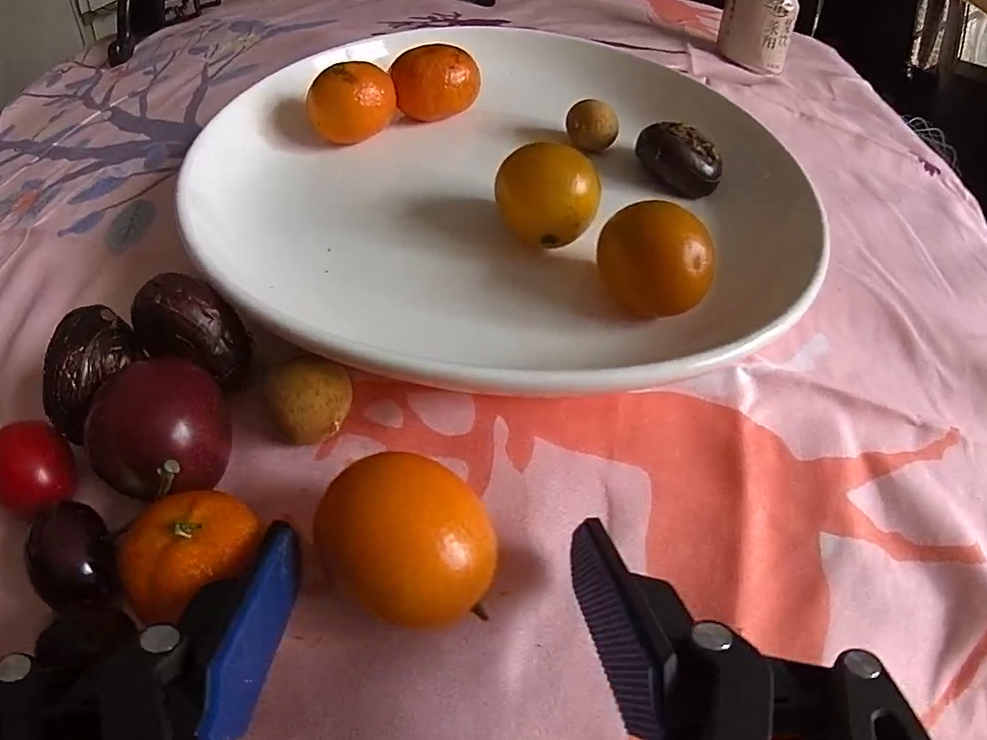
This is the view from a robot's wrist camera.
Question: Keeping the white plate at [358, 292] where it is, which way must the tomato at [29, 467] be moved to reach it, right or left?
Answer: right

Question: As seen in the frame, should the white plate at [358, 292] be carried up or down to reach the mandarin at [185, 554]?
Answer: down

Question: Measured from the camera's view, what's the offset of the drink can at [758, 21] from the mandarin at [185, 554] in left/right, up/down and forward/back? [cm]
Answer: 31.3 right, then 33.6 up, then 21.1 forward

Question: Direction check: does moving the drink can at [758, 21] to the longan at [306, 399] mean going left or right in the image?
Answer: left

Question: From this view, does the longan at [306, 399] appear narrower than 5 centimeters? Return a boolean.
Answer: True

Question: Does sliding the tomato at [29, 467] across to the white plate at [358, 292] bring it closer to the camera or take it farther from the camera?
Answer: farther

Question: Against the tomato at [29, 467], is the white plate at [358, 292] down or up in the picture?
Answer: up

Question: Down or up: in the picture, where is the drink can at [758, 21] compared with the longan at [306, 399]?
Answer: up

